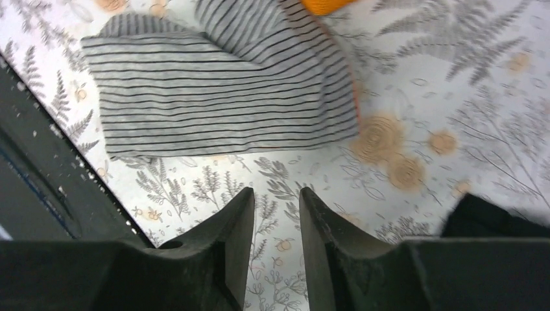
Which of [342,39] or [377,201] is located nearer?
[342,39]

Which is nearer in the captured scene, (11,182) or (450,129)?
(450,129)

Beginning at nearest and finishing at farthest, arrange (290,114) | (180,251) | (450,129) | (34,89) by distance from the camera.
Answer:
1. (180,251)
2. (290,114)
3. (450,129)
4. (34,89)

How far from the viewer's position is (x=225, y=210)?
0.11 meters

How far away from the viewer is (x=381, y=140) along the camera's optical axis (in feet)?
0.79

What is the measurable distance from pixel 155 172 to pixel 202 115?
0.09m

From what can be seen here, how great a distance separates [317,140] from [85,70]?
0.699 feet

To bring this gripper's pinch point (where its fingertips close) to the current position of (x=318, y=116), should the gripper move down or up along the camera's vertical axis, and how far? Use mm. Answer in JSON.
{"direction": "up", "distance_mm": 49}

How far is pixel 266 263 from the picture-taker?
0.902ft

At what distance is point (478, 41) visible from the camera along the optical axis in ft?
0.71

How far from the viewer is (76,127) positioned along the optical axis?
0.26m

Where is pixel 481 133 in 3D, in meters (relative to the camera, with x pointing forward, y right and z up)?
(0.231, 0.170, 0.021)

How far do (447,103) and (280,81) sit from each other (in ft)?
0.47

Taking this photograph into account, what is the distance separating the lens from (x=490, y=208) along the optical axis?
23.9 centimetres

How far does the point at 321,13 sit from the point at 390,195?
0.16 m

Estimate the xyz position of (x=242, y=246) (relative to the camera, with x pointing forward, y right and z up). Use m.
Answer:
(0.099, -0.013, -0.031)

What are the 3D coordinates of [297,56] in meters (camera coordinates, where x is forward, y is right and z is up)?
(0.182, 0.013, 0.067)

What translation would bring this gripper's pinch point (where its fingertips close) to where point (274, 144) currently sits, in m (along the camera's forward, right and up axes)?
(0.072, -0.002, 0.030)

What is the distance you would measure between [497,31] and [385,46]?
84mm

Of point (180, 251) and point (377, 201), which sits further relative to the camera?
point (377, 201)

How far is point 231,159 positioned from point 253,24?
0.377ft

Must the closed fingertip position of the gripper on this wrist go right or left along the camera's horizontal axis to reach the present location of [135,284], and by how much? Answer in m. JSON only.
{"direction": "left", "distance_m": 0.016}

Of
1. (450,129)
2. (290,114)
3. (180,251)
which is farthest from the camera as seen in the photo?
(450,129)

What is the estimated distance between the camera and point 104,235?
0.28 m

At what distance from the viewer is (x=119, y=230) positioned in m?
0.28

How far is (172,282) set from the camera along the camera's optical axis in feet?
0.15

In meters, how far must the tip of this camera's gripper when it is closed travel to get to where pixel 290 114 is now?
0.08
